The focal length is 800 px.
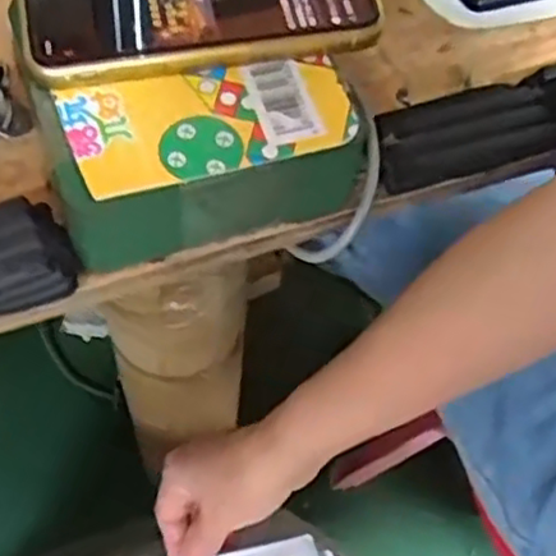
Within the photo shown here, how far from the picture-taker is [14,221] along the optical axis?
1.061 feet

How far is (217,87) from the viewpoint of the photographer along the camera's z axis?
0.337m

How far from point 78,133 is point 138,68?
0.037 meters

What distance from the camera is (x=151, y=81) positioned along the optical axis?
335 mm

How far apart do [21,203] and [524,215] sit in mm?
203

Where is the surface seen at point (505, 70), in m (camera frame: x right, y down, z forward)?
(0.110, -0.101, 0.420)

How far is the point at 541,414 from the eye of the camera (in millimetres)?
475

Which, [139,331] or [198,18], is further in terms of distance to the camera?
[139,331]

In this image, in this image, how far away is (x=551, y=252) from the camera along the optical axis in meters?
0.310

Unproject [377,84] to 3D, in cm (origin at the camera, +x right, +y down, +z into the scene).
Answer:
(4.8, -9.4, 41.0)

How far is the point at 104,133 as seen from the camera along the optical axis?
32.1cm

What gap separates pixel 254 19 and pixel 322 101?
45 millimetres

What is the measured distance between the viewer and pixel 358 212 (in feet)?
1.203

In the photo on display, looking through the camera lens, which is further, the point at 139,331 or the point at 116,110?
the point at 139,331

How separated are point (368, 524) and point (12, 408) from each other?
47.7 cm

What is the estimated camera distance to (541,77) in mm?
399

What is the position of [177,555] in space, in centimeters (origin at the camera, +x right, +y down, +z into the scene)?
(-6.3, 17.3, 48.3)

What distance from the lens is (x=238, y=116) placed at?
1.091 ft

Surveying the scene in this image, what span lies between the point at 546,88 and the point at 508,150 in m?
0.043

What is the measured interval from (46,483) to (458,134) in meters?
0.791
